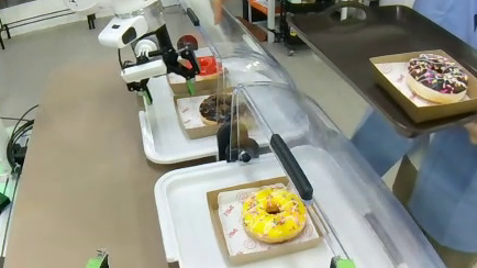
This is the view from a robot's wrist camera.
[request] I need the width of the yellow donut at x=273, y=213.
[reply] 8.9 cm
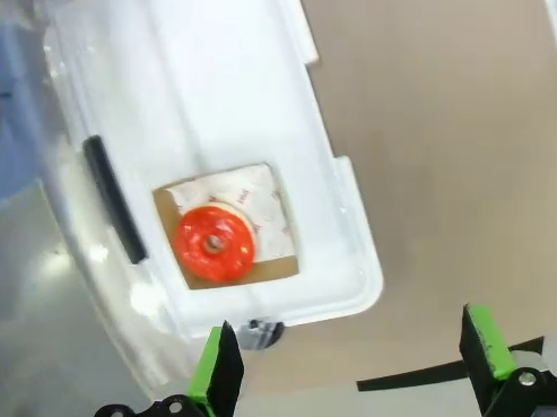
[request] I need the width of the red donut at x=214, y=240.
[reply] 8.6 cm
